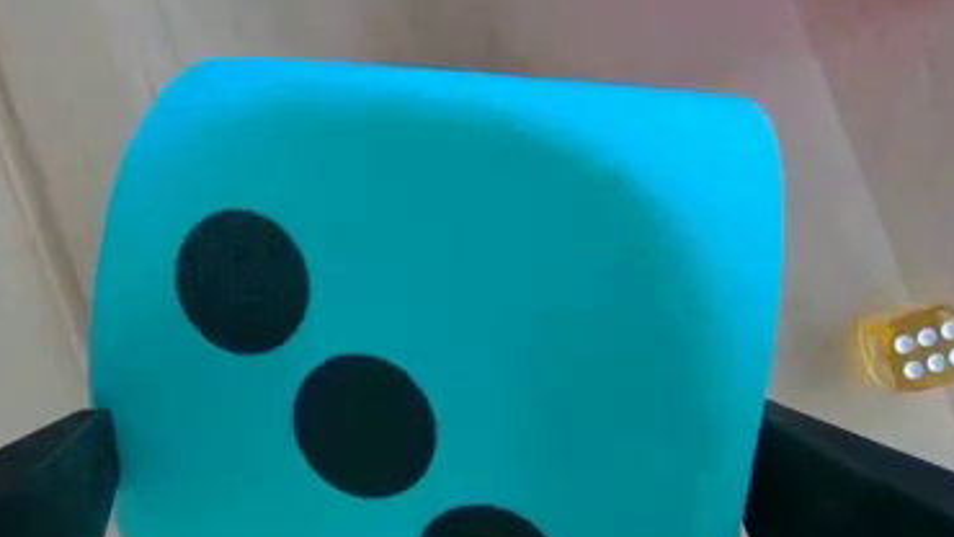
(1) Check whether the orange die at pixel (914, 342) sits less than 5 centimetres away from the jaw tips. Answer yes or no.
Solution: no
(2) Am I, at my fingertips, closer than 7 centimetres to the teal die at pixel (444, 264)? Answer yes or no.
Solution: yes
